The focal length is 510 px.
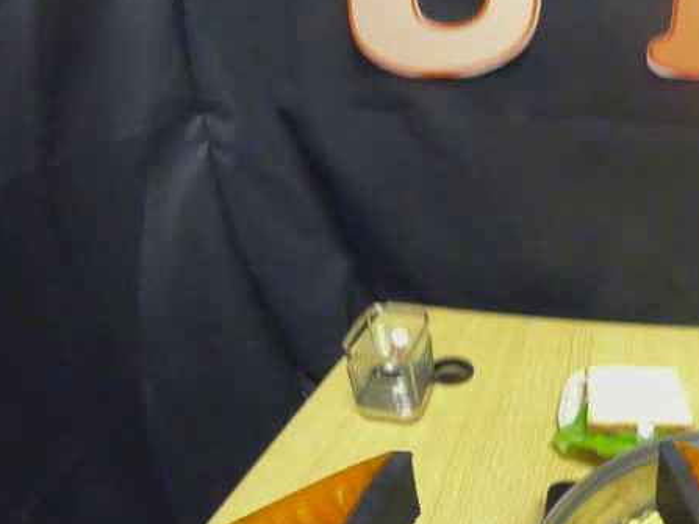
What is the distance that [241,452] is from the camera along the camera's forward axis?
2.736ft

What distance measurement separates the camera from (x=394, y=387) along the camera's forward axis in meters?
0.501

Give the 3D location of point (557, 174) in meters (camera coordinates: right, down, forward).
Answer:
(0.264, -0.129, 0.594)

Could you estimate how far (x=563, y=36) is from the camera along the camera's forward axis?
0.499m

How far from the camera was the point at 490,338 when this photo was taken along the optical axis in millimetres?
648

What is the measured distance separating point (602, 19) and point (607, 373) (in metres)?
0.470

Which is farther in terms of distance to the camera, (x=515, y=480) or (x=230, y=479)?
(x=230, y=479)

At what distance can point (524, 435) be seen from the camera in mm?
465

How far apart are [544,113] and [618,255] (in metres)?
0.246

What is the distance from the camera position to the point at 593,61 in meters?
0.498

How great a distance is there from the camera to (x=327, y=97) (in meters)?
0.702

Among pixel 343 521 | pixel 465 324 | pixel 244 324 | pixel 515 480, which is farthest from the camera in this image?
pixel 244 324

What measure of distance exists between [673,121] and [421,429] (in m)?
0.507

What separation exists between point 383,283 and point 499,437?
40.0cm

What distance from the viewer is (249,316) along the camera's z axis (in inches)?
34.02

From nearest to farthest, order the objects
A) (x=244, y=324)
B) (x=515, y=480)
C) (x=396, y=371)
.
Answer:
1. (x=515, y=480)
2. (x=396, y=371)
3. (x=244, y=324)

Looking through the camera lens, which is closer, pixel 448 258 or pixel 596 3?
pixel 596 3

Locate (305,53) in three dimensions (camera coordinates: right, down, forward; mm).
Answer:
(-84, -340, 686)

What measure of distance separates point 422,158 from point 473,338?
0.947 ft

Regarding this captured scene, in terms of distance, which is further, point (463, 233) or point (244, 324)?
point (244, 324)

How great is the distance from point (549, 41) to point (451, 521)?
1.957ft

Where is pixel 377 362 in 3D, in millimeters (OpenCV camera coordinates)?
(25, 114, 498)

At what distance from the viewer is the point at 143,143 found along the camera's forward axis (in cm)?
65.9
